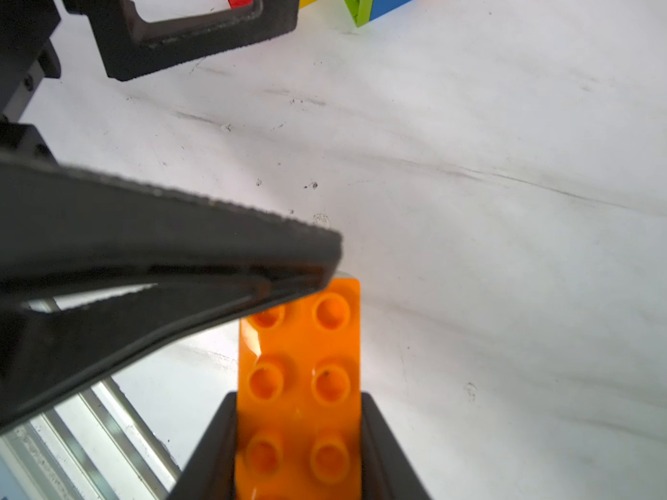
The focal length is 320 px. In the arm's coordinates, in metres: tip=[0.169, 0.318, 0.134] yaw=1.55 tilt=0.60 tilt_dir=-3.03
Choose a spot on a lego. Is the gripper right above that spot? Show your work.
Lego: pixel (299, 398)
Where the gripper would land: (299, 418)
Offset right in the picture ≈ 0.001 m
Offset up in the picture ≈ 0.012 m
Picture right, in the arm's axes = (cos(yaw), sin(yaw)) = (cos(1.55), sin(1.55)) = (0.021, 1.000)
Picture up, in the arm's axes = (-sin(yaw), cos(yaw)) = (-1.000, 0.021)
Move = offset right × picture right + offset up × picture up = 0.001 × (0.021, 1.000) + 0.012 × (-1.000, 0.021) = (-0.012, 0.001) m
Target = tip + move = (0.169, 0.318) + (-0.012, 0.001) = (0.157, 0.319) m
Distance to move = √((-0.012)² + 0.001²) = 0.012 m
Lined up (within 0.02 m)? 0.012 < 0.02, so yes
